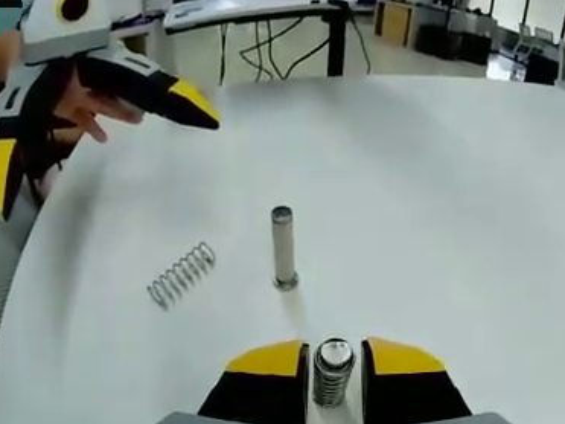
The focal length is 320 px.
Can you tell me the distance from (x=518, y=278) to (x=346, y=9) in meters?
0.379

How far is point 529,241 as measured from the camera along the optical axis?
0.216 meters

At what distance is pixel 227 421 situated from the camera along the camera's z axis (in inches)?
2.41

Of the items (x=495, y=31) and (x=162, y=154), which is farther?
(x=495, y=31)

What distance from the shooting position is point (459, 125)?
392 mm

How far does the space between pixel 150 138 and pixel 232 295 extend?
0.268m

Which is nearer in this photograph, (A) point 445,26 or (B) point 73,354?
(B) point 73,354

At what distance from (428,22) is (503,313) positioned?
16.492 feet

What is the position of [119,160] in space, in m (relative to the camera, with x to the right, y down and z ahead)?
(-0.191, -0.057, 0.340)

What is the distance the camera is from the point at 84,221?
0.259 m

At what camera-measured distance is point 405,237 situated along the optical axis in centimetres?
23.3

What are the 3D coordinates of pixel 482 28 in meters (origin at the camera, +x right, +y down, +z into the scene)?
(3.010, -2.875, 3.719)

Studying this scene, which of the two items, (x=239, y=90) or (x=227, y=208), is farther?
(x=239, y=90)

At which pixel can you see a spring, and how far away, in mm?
(332, 372), 114 mm

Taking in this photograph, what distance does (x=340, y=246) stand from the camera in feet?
0.754

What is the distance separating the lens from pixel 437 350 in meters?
0.159

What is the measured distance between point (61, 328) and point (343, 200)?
244 millimetres

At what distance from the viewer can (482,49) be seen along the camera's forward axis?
374.8 centimetres
